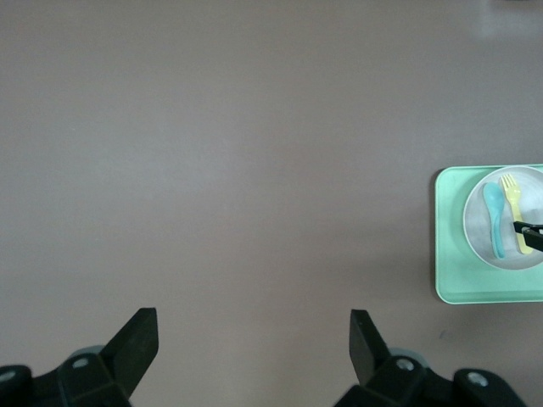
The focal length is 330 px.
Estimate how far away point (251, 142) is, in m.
0.628
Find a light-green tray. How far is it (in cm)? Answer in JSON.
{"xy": [467, 280], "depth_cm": 63.8}
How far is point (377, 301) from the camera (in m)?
0.641
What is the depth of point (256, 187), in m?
0.632
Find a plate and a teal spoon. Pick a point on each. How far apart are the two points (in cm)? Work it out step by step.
Plate: pixel (529, 177), depth ≈ 61.5 cm
Teal spoon: pixel (495, 198), depth ≈ 61.7 cm
Gap in the image plane ≈ 7.4 cm
Depth gap = 61.7 - 61.5 = 0.2 cm
Straight-line distance = √(gap in the image plane² + depth gap²) = √(7.4² + 0.2²) = 7.4 cm
